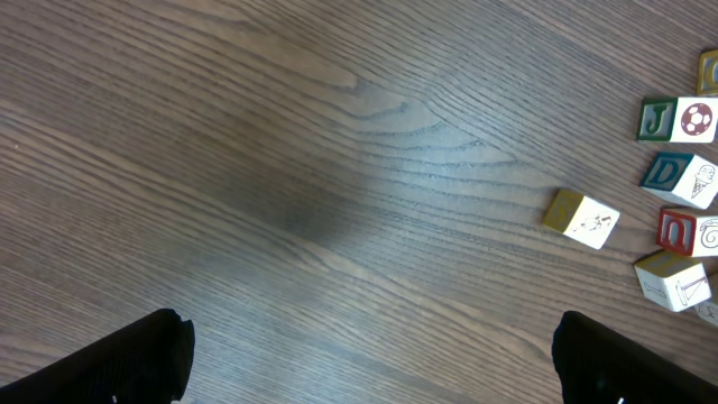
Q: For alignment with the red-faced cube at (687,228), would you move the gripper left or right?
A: right
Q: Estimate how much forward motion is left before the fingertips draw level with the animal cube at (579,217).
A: 0.150 metres
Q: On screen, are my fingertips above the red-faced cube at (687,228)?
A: no
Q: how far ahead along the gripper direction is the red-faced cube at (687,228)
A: 0.159 metres
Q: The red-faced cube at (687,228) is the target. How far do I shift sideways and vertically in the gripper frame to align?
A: right 0.240 metres; down 0.061 metres
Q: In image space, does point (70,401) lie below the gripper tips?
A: yes
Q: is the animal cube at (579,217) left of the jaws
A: no
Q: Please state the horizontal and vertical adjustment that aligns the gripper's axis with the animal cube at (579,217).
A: right 0.152 metres; down 0.047 metres
